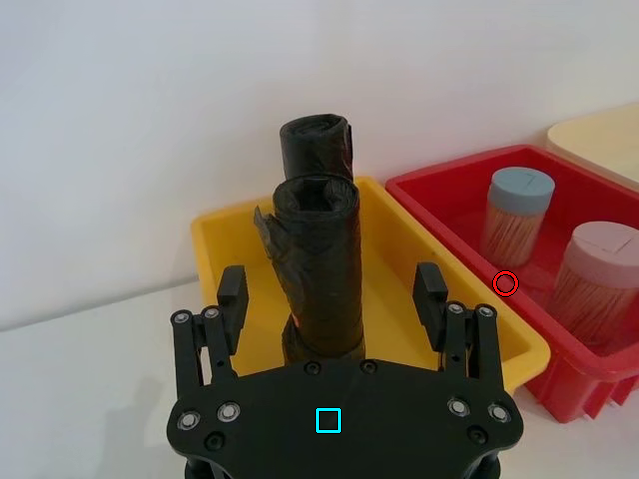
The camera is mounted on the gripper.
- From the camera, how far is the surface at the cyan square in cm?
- About 10.3 centimeters from the camera.
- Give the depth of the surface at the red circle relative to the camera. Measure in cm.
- Its depth is about 26.4 centimeters.
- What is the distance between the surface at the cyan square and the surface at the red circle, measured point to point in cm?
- Just about 20.3 centimeters.
